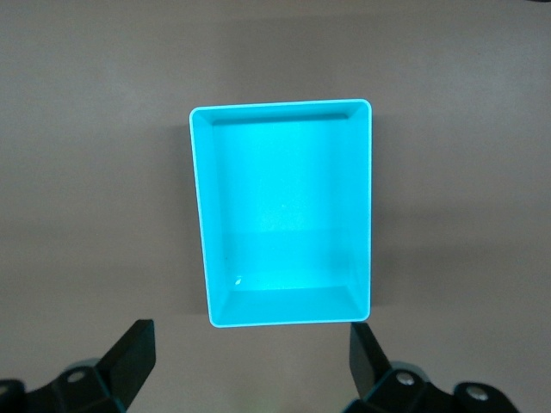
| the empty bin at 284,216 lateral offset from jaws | Right by 2.6 centimetres |
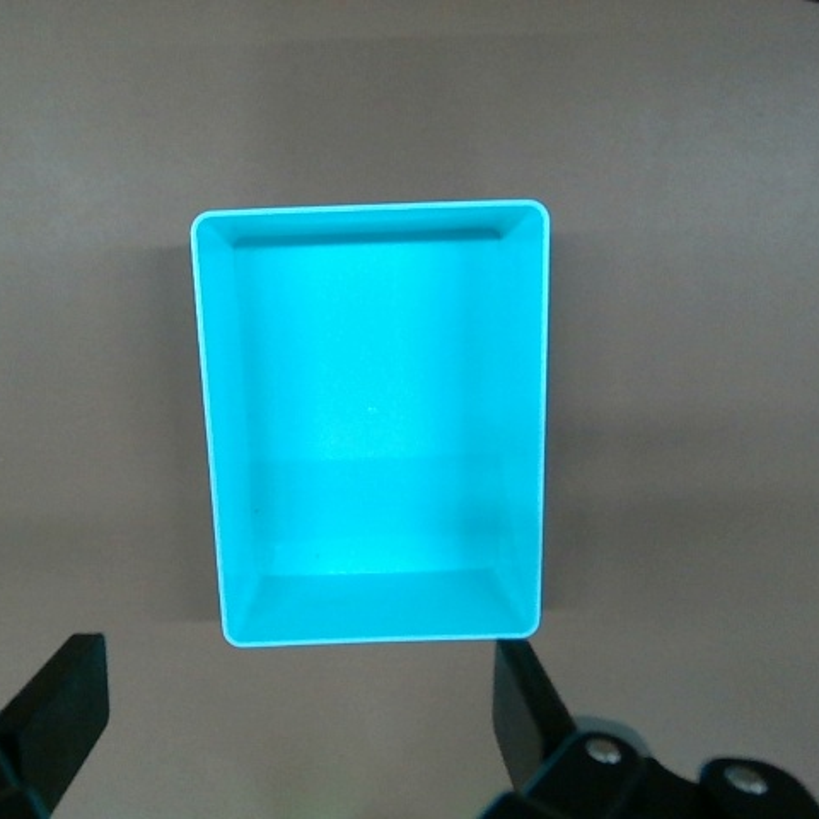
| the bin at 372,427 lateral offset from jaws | Right by 3.4 centimetres |
